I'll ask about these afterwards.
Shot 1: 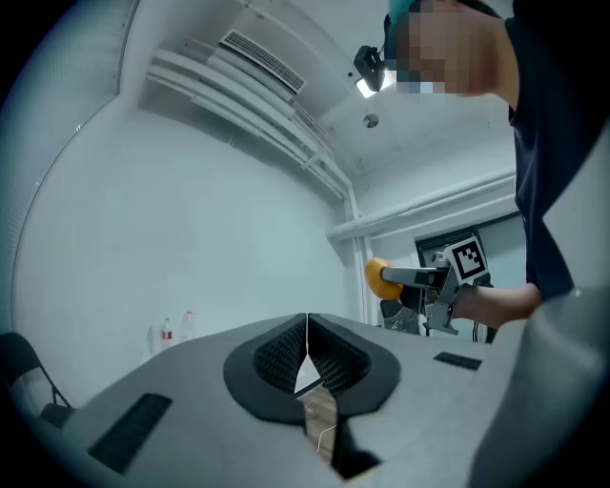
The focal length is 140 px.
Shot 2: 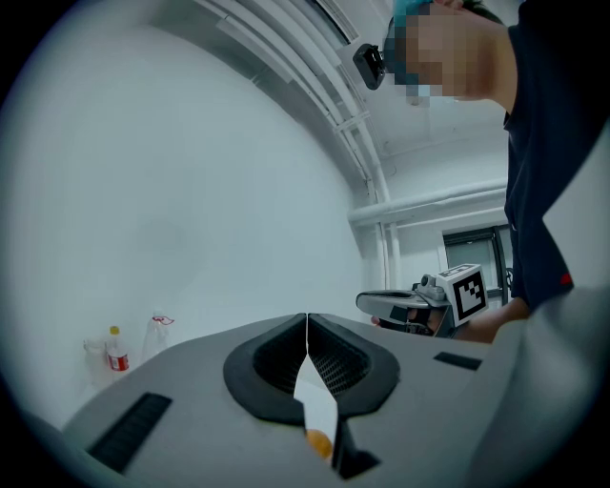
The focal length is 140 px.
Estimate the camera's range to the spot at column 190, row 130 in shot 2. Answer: Around 0.458 metres.
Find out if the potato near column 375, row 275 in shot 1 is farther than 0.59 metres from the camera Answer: no
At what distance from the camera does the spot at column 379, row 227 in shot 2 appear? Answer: Around 1.854 metres.
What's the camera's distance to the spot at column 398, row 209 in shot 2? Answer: That's 1.503 metres.
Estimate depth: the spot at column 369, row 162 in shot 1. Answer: That's 2.349 metres.
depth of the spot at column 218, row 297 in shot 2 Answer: Approximately 0.518 metres.
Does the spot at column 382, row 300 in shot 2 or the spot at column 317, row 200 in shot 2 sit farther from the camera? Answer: The spot at column 317, row 200 in shot 2, I'd say.
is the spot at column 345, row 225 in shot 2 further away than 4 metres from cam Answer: no
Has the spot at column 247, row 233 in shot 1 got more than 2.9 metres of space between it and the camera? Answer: no
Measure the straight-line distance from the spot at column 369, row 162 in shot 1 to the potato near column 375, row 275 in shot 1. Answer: Approximately 2.804 metres.
